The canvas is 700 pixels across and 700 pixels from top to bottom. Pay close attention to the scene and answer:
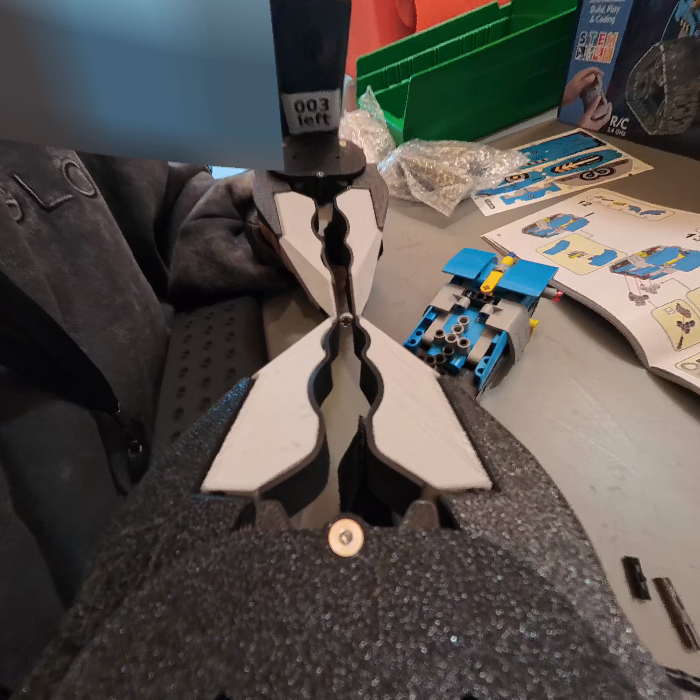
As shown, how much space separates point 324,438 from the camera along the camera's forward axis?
7.5 centimetres

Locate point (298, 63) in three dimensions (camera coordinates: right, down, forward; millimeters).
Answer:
(-31, -169, 174)

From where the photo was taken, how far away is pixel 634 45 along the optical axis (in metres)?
0.29

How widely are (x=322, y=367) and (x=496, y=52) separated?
477 millimetres

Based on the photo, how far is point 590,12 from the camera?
0.32 meters

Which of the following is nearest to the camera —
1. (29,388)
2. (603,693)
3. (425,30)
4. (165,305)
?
(603,693)

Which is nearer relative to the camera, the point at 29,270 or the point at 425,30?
the point at 29,270

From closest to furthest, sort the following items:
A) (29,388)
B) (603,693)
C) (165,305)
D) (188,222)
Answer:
1. (603,693)
2. (29,388)
3. (188,222)
4. (165,305)

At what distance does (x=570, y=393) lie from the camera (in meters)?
0.19

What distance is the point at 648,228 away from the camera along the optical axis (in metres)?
0.24

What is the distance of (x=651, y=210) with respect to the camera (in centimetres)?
25.7

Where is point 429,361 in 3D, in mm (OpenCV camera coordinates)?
(49, 7, 181)

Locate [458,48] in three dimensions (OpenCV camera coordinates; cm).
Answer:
(18.3, -50.9, 49.5)

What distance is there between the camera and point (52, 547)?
15.1 cm

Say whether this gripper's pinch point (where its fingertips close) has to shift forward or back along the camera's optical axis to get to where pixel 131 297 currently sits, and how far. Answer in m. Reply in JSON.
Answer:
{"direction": "forward", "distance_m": 0.086}

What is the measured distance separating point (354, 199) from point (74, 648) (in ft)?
0.70

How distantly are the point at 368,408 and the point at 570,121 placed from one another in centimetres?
47.3

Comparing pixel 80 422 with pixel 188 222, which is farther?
pixel 188 222

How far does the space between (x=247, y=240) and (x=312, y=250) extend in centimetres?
16.5

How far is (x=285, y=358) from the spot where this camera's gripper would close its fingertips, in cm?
5.6

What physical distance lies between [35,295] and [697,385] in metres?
0.38

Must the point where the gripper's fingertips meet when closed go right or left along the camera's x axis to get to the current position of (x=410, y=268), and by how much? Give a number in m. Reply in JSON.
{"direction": "right", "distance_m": 0.063}

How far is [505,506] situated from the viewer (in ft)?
0.20

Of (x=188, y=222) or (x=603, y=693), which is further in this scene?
(x=188, y=222)

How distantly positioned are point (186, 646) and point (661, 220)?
377 millimetres

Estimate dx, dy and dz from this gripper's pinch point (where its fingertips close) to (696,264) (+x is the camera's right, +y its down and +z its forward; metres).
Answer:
(0.242, -0.044, 0.052)

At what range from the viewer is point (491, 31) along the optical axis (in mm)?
493
